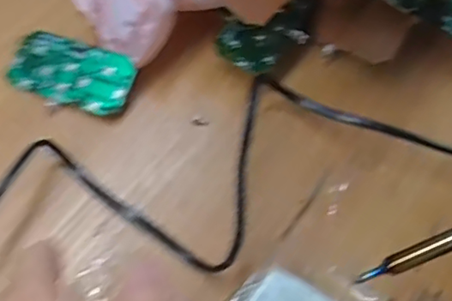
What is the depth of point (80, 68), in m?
0.33
